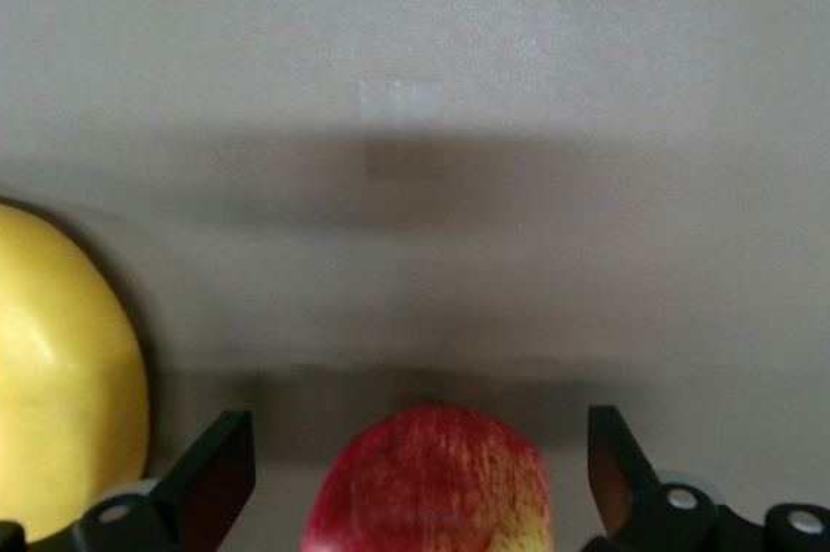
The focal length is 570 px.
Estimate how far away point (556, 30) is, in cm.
16.3
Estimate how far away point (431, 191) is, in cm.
17.1
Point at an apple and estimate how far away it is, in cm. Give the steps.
Pixel: (437, 477)
Edges: (325, 478), (545, 478)
Span in the image = 545 − 325 = 220 px
Physical span ≈ 6.3 cm
Depth = focal length × physical span / span in the image = 570 × 6.3 / 220 = 16.3 cm
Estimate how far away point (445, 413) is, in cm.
17.3
